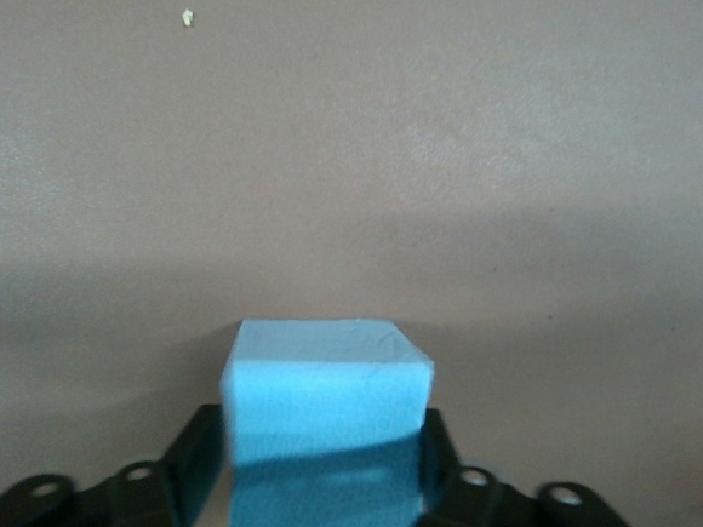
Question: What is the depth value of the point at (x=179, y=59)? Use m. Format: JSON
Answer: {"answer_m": 0.166}

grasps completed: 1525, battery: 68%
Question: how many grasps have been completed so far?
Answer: 1525 grasps have been completed.

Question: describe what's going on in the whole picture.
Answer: a light blue block sits between two black gripper fingers at the bottom of the view. behind it is a plain greyish-beige surface with soft shadows, a few dark specks and a tiny pale bit near the top.

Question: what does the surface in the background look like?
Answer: plain, smooth and greyish-beige

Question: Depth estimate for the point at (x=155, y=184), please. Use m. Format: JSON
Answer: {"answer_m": 0.168}

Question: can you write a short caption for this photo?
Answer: a robot gripper holds a light blue block over a plain surface.

